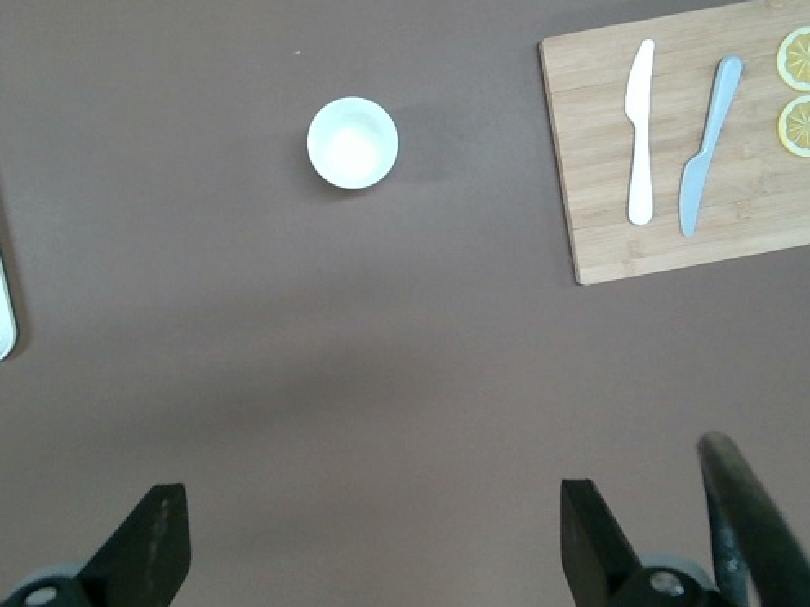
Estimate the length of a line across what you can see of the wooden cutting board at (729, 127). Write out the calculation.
Physical span ≈ 24.0 cm
Opposite edges: (708, 8), (753, 254)
Apparent span = √((753 - 708)² + (254 - 8)²) = 250 px
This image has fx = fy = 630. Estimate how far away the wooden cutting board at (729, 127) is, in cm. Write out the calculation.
Depth = focal length · physical span / apparent span = 630 · 24.0 / 250 = 60.5 cm
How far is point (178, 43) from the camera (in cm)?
60.0
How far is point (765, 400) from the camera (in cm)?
64.1
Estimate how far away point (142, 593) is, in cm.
12.4
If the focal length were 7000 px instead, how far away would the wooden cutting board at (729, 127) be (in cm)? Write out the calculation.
Depth = focal length · physical span / apparent span = 7000 · 24.0 / 250 = 672.0 cm
